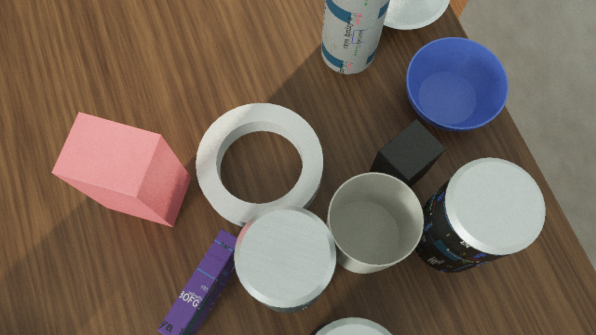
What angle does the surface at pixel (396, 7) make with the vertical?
roughly 90°
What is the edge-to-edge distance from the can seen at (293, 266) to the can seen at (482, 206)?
roughly 7.7 cm
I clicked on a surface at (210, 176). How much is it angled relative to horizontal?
roughly 0°
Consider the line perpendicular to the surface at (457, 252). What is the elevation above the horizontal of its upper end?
roughly 0°
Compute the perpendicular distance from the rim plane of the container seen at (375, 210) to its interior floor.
roughly 7.4 cm
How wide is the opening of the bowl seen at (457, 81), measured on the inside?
roughly 8.8 cm
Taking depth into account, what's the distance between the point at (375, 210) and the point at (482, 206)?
roughly 12.8 cm
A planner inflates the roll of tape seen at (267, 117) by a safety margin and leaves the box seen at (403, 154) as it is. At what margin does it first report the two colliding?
roughly 4.1 cm
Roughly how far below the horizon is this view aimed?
roughly 73°
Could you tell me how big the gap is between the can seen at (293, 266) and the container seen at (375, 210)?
roughly 0.4 cm
